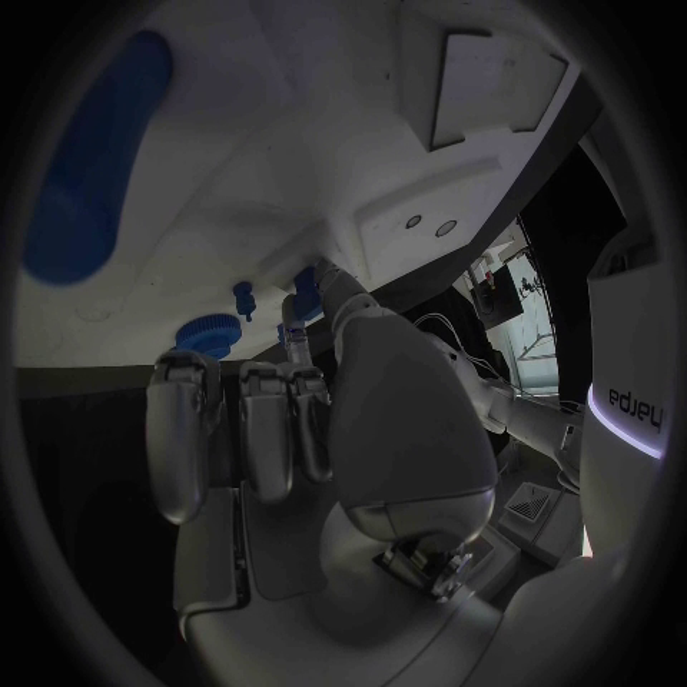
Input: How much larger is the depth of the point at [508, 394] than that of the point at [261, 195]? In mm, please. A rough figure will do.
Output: 308
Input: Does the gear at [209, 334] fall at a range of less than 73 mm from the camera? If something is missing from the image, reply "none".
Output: no
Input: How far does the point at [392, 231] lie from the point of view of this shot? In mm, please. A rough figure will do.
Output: 129
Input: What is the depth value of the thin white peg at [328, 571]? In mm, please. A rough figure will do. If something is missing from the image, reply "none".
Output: none
